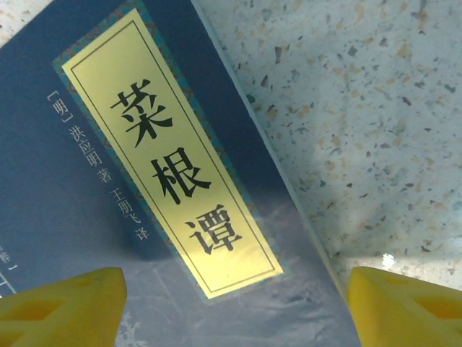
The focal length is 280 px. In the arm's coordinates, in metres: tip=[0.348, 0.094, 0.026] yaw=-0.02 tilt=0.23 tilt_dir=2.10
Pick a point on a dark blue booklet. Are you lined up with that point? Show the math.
Dark blue booklet: at (138, 166)
Going straight down, the gripper lands at: (239, 263)
Gap right in the picture ≈ -0.035 m
Gap up in the picture ≈ 0.036 m
Picture right, in the arm's axes = (cos(yaw), sin(yaw)) = (cos(-0.02), sin(-0.02)) = (1.000, -0.020)
Picture up, in the arm's axes = (-sin(yaw), cos(yaw)) = (0.020, 1.000)
Move = gap right × picture right + gap up × picture up = -0.035 × (1.000, -0.020) + 0.036 × (0.020, 1.000) = (-0.034, 0.037) m
New position = tip + move = (0.348, 0.094) + (-0.034, 0.037) = (0.314, 0.131) m
Length of the move = √((-0.034)² + 0.037²) = 0.050 m
Lined up (within 0.02 m)? 0.050 ≥ 0.02, so no
